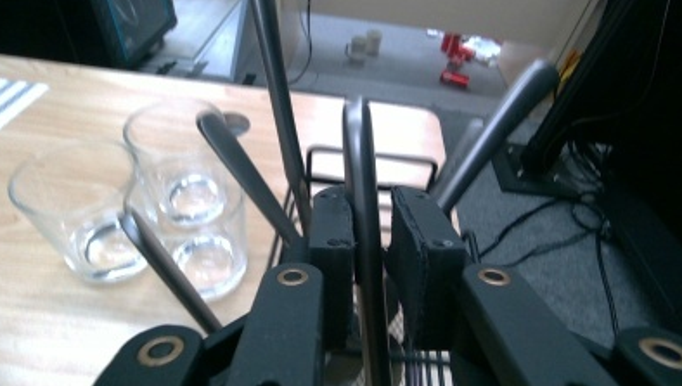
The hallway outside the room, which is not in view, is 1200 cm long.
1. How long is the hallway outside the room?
The hallway outside the room is 1200 cm long.
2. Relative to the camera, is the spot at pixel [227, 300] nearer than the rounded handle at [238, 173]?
No
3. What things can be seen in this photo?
Clear glasses, utensil handles, a wire rack, a black gripper, cables and a wooden table.
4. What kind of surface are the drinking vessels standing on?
A light wooden tabletop.
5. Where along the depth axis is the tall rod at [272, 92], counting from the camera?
About 164 mm
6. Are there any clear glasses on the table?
Yes, there are clear glasses on the table.
